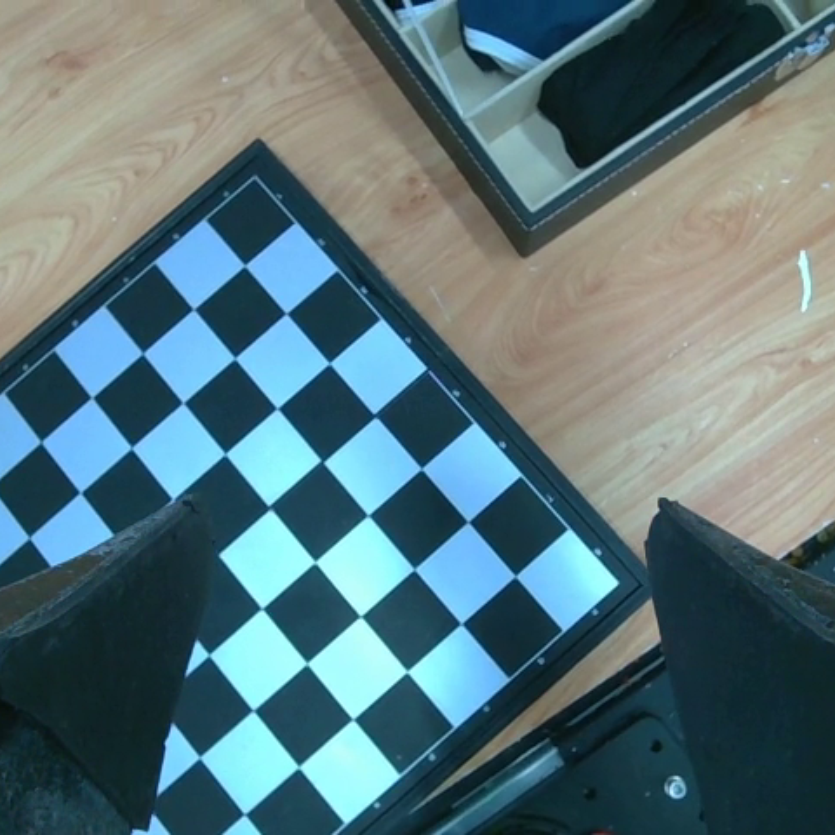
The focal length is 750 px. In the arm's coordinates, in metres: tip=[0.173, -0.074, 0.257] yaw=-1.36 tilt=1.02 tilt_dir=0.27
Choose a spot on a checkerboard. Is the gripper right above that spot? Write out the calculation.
Checkerboard: at (240, 381)
Going straight down, the gripper lands at: (469, 519)
Error right in the picture ≈ -0.119 m
Error up in the picture ≈ 0.069 m
Picture right, in the arm's axes = (cos(yaw), sin(yaw)) = (cos(-1.36), sin(-1.36)) = (0.209, -0.978)
Picture up, in the arm's axes = (-sin(yaw), cos(yaw)) = (0.978, 0.209)
Move = error right × picture right + error up × picture up = -0.119 × (0.209, -0.978) + 0.069 × (0.978, 0.209) = (0.043, 0.131) m
Goal = tip + move = (0.173, -0.074) + (0.043, 0.131) = (0.216, 0.057) m
Length of the move = √(0.043² + 0.131²) = 0.138 m
Lined up (within 0.02 m)? 0.138 ≥ 0.02, so no
